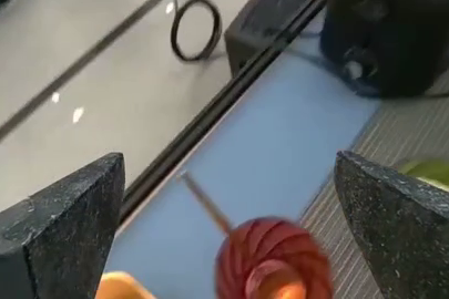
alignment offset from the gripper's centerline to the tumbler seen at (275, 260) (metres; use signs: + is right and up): [+0.043, -0.152]
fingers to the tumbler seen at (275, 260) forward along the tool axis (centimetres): 12.1
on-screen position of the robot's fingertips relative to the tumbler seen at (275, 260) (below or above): above
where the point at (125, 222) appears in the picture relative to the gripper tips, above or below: below
